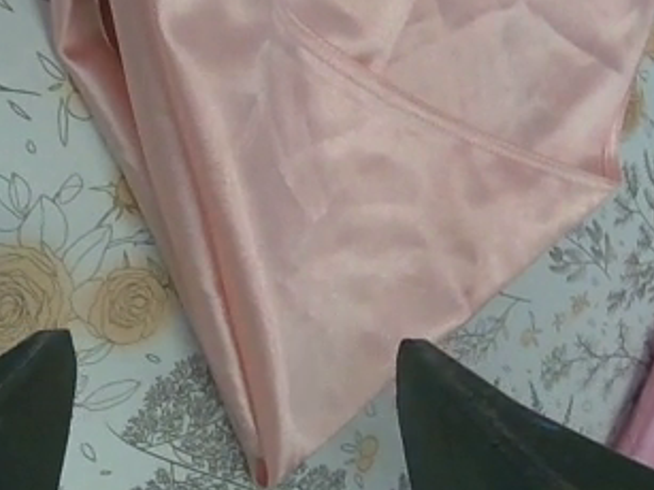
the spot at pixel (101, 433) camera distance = 11 in
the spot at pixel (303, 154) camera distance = 12 in
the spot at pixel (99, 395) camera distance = 11 in
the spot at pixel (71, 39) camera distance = 9 in
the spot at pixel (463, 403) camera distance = 4 in
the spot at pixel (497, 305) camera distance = 16 in
